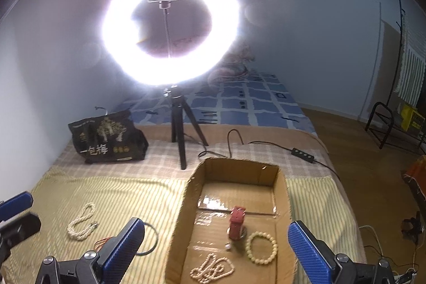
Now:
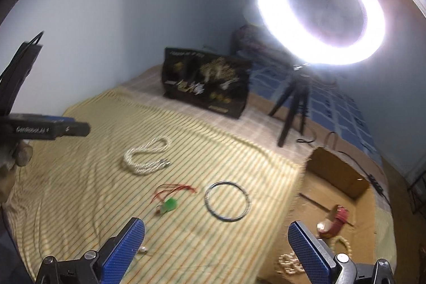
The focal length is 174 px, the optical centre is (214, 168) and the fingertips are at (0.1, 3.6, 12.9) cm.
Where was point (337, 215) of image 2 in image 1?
[232, 219]
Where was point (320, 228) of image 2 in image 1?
[228, 233]
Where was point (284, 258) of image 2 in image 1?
[195, 271]
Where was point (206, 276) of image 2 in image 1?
out of view
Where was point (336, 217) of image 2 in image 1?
[231, 220]
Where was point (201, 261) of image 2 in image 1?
out of view
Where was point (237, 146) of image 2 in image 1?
[142, 188]
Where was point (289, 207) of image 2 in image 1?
[183, 226]
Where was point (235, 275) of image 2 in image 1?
out of view
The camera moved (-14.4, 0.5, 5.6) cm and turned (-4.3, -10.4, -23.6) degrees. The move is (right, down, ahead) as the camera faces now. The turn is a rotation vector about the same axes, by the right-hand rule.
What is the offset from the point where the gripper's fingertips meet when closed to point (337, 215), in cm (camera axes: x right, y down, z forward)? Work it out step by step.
In image 1: (232, 219)
Lens distortion: too large to triangulate
Depth by eye ≈ 20.5 cm
Right of the camera ≈ 18.3 cm
Down from the camera ≈ 7.0 cm
From the fingertips = (right, down, depth) - fingertips = (18.3, 7.0, 20.5) - (0.1, 3.6, 12.9) = (18.2, 3.4, 7.6) cm
Between the fingers? no
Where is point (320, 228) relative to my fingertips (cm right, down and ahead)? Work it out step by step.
In image 1: (228, 233)
Lens distortion: too large to triangulate
Depth by eye ≈ 24.3 cm
Right of the camera ≈ 17.9 cm
Down from the camera ≈ 10.0 cm
From the fingertips = (right, down, depth) - fingertips = (17.9, 10.0, 24.3) - (0.1, 3.6, 12.9) = (17.8, 6.4, 11.4) cm
Between the fingers? no
